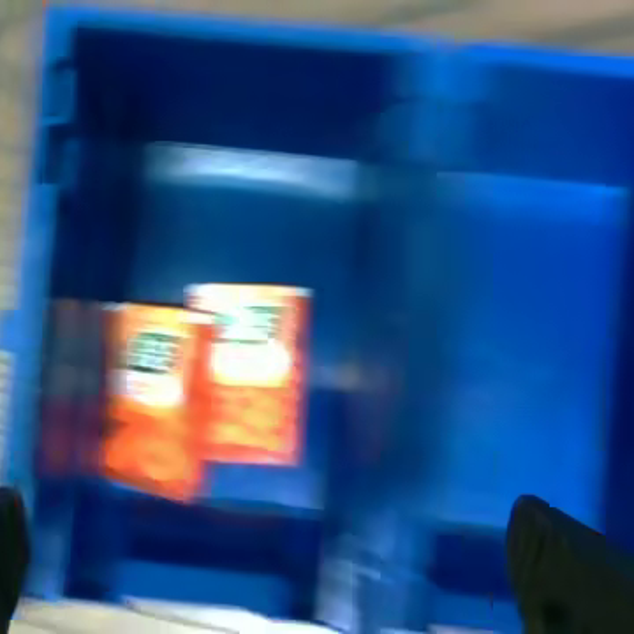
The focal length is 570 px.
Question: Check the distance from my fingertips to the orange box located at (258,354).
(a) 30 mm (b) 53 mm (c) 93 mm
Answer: c

